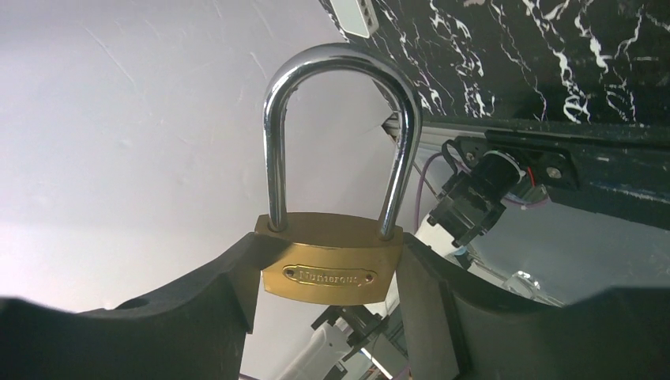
Is the padlock at column 332, row 275 more than 6 centimeters from where the picture was taken?

yes

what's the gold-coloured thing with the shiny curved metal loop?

a padlock

Depth reading at the spot at pixel column 333, row 50 (cm)? Digits only.

10.4

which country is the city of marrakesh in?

morocco

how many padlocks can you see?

there's just one padlock.

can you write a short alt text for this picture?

a brass padlock with a silver shackle is held between two dark gripper fingers, with a robot arm and a black marbled surface behind it.

